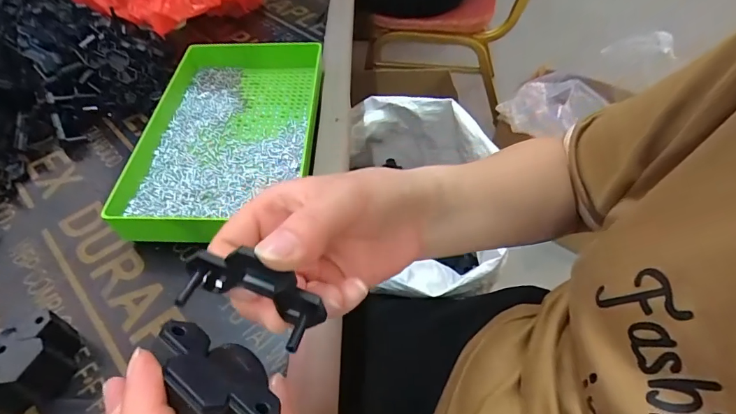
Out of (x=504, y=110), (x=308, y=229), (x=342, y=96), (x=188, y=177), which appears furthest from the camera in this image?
(x=504, y=110)

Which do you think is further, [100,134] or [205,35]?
[205,35]

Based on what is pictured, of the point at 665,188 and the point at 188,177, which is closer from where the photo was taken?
the point at 665,188

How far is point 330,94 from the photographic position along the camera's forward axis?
638 millimetres

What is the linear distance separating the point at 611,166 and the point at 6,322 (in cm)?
43.7

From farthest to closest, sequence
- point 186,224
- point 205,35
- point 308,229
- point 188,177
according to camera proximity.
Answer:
point 205,35 > point 188,177 > point 186,224 > point 308,229

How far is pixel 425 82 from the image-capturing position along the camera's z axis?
112.0 cm

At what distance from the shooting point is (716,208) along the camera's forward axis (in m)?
0.203

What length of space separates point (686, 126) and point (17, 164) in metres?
0.529

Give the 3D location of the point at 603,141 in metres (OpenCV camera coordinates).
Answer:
(0.169, -0.047, 0.314)

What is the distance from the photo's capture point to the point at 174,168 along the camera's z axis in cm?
36.1

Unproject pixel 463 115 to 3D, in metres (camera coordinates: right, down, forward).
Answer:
(0.136, -0.132, 0.616)

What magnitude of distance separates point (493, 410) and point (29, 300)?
13.62 inches

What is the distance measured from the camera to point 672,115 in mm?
248

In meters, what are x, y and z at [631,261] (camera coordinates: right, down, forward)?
(0.143, 0.030, 0.238)

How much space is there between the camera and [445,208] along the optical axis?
0.807 feet

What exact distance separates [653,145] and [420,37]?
3.269ft

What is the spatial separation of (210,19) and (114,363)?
0.439 metres

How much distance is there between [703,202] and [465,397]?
19.8 cm

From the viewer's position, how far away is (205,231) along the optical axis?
311mm

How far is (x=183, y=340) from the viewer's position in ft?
0.510

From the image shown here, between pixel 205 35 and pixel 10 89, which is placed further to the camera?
pixel 205 35

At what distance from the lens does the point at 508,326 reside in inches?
14.09
